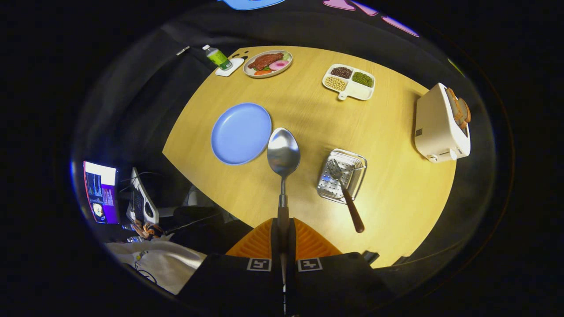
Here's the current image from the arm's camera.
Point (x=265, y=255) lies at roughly 3.0 in from the camera.
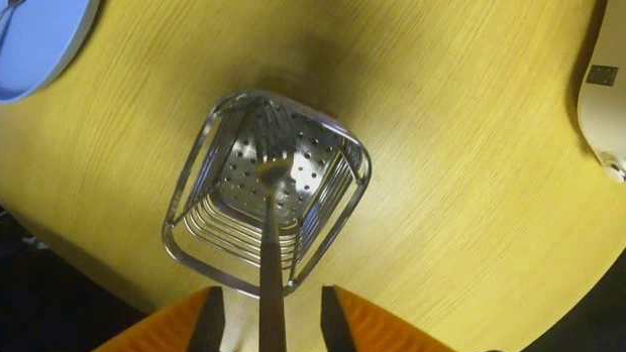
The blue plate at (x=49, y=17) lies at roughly 7.7 in from the camera.
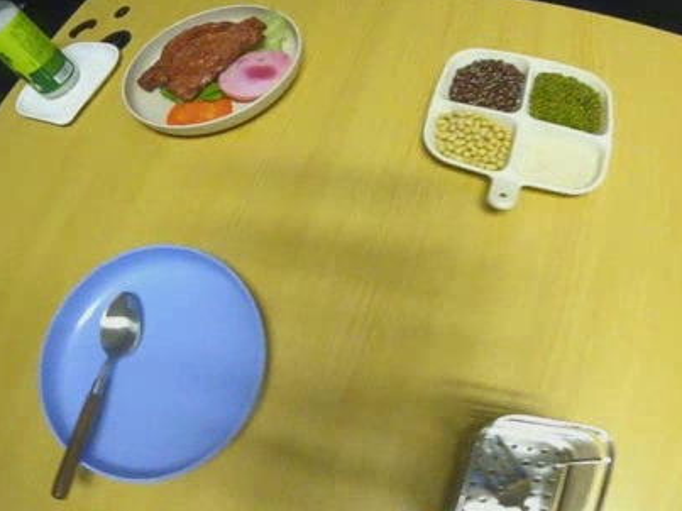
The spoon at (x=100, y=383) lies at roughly 15.7 in from the camera.
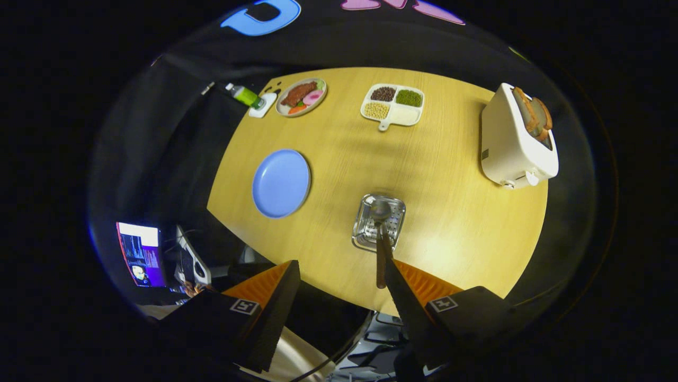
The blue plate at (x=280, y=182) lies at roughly 18.1 in from the camera.
